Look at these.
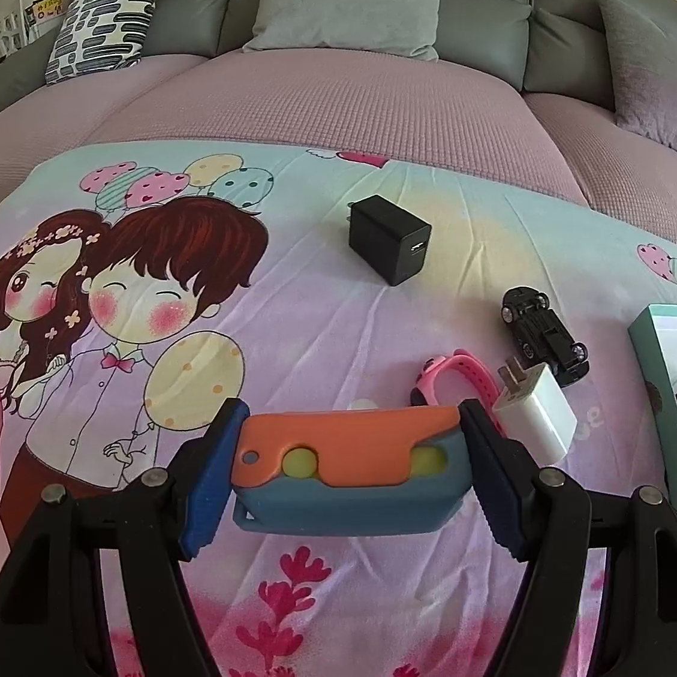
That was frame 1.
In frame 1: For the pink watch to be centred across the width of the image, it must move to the left.
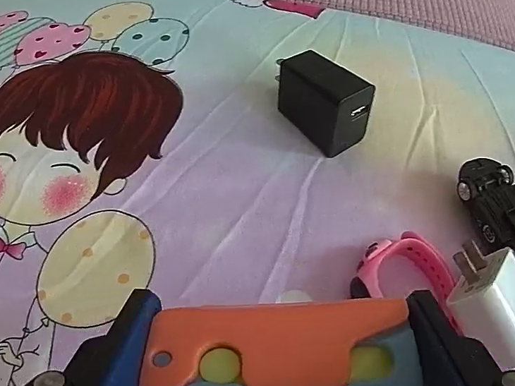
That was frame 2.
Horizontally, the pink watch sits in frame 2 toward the right.
